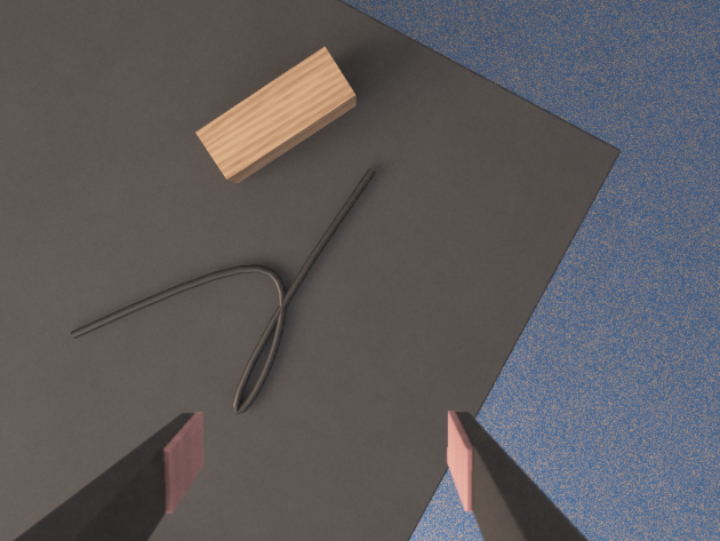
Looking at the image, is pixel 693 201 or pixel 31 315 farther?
pixel 693 201

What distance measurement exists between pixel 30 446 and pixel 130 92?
286 millimetres

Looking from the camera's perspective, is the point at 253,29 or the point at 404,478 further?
the point at 404,478

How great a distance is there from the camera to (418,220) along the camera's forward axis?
1.539 feet

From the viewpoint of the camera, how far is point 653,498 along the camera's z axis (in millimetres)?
1188

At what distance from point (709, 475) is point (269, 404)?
1064 mm

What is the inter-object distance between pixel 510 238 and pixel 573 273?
73.7cm

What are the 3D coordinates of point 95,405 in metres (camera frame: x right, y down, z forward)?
(-0.207, 0.105, 0.481)

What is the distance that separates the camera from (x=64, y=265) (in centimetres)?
47.1

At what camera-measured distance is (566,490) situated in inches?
46.70

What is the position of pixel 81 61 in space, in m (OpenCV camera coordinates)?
(-0.207, -0.156, 0.458)

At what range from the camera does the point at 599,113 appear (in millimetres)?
1125

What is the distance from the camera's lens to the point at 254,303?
1.556 ft

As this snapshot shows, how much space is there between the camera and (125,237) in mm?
469

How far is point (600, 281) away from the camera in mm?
1151

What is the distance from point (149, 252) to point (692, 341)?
1059 millimetres

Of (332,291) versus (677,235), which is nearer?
(332,291)
